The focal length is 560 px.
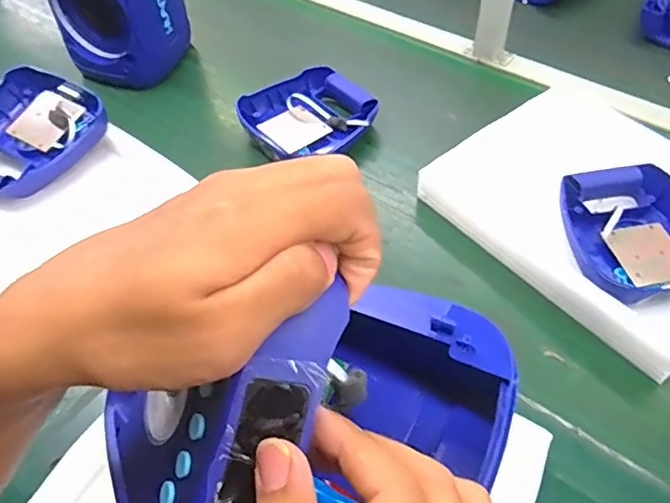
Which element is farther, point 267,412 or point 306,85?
point 306,85

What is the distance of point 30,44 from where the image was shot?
1.076 metres

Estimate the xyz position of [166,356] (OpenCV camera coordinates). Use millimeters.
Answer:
(-59, 37, 198)

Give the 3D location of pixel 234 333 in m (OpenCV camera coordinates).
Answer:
(-0.035, 0.029, 0.196)

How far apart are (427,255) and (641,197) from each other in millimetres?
275

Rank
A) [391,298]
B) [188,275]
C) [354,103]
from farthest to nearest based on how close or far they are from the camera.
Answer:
[354,103]
[391,298]
[188,275]

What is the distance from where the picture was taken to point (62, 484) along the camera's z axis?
47.8 cm

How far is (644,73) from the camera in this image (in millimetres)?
929

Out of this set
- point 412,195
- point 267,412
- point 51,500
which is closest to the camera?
point 267,412

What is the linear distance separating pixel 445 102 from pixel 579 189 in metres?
0.297

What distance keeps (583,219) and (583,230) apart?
14mm

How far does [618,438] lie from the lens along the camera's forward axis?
1.688ft

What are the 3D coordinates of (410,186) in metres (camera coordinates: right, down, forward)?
(0.103, -0.088, 0.760)

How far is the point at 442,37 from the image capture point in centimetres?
98.6

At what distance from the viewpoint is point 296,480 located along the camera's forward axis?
0.199 metres

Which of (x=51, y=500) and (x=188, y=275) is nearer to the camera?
(x=188, y=275)

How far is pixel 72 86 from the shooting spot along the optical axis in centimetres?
78.8

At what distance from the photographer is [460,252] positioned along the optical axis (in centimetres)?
68.9

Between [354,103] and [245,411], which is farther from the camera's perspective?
[354,103]

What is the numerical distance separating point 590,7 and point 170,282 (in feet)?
3.700

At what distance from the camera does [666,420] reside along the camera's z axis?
20.70 inches

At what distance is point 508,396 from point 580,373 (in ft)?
1.075

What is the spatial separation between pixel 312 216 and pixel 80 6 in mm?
824
